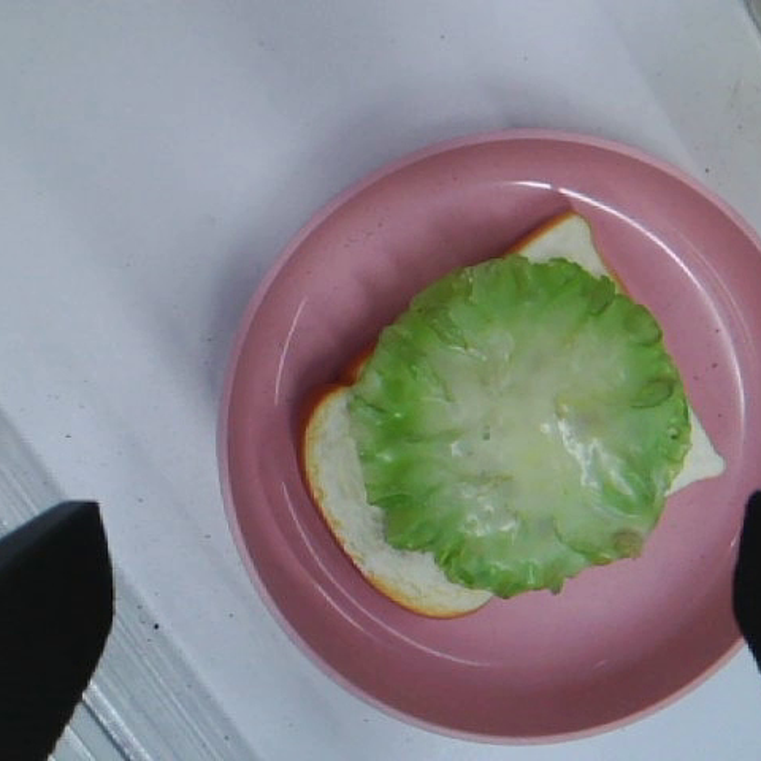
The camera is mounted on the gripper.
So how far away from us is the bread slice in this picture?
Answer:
The bread slice lies at roughly 26.4 cm from the camera.
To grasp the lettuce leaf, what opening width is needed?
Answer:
The lettuce leaf is approximately 11.4 cm in width.
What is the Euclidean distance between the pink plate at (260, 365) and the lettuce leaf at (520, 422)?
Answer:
A string stretched from the pink plate to the lettuce leaf would measure 9.2 cm.
